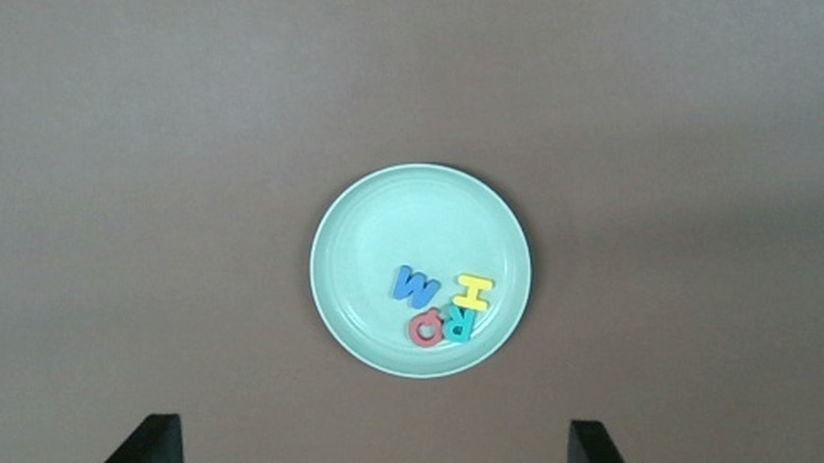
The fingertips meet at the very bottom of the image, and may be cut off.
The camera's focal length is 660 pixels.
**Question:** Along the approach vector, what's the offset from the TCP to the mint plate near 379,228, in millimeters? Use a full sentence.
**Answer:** The axial distance from the jaws to the mint plate near 379,228 is 447 millimeters.

